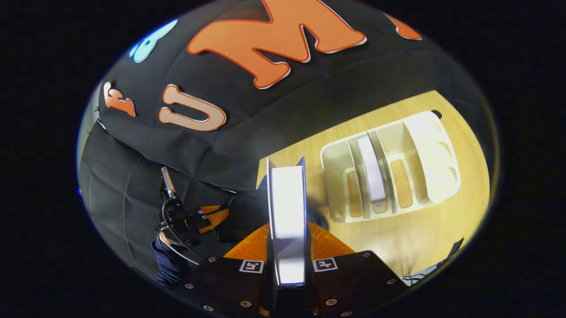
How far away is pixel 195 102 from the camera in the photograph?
356 mm

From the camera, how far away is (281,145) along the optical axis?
0.722 meters

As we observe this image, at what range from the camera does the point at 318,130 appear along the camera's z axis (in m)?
0.605

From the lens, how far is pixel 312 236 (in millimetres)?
108

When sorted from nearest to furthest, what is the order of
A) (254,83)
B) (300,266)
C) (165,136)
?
(300,266) → (254,83) → (165,136)

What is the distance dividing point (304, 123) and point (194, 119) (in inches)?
17.07

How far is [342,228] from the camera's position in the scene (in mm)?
446

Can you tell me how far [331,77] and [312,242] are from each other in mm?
446

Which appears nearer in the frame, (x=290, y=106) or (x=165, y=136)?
(x=290, y=106)

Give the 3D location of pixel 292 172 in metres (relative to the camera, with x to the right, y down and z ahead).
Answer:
(0.011, 0.000, 0.127)

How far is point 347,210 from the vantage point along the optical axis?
458mm

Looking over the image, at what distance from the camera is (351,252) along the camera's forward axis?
7.7cm

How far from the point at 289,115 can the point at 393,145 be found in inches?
14.82

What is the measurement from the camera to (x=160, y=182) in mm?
760

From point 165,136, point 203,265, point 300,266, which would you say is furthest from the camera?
point 165,136

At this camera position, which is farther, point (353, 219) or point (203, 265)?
point (353, 219)

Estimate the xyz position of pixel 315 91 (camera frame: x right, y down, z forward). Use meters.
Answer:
(0.109, -0.284, 0.377)

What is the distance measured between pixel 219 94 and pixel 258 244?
1.458 ft

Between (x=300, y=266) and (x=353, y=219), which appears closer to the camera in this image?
(x=300, y=266)

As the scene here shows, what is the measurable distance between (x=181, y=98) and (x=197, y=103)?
0.063 meters

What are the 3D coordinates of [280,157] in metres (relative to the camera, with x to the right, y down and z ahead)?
(0.002, -0.094, 0.762)

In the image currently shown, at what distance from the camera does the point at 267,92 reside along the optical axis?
373 mm

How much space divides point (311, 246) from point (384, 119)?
60.3cm
